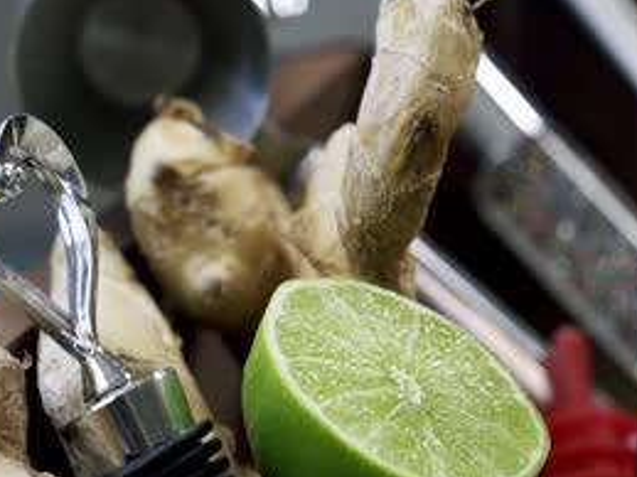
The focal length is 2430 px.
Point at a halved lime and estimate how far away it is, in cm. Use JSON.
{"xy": [384, 421], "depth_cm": 37.3}
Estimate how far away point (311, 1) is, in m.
0.556
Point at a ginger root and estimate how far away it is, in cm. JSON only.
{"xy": [207, 217], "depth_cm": 44.4}
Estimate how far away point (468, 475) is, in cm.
37.1
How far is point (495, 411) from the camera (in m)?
0.388
